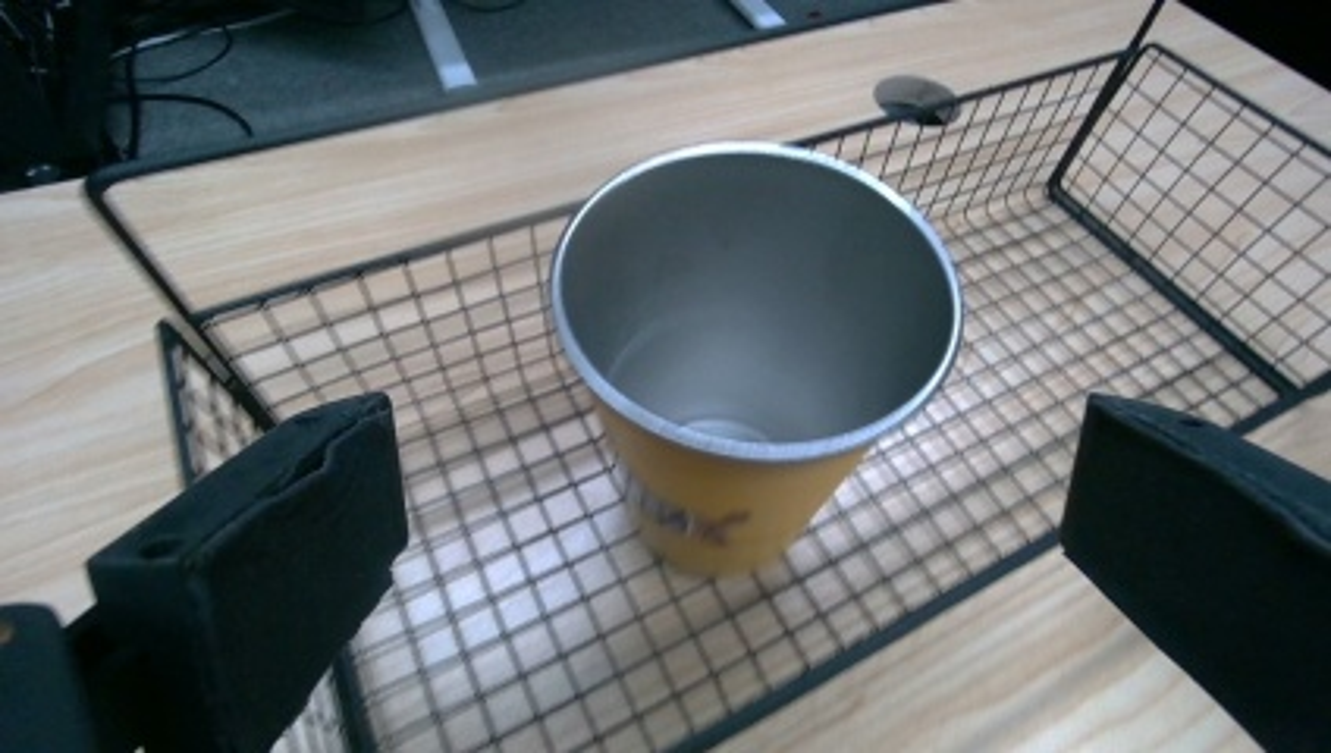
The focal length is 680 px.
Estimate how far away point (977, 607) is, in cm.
22.1
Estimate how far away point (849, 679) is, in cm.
20.5
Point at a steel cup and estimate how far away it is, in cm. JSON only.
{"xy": [754, 290], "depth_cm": 19.8}
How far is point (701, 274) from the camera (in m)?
0.19
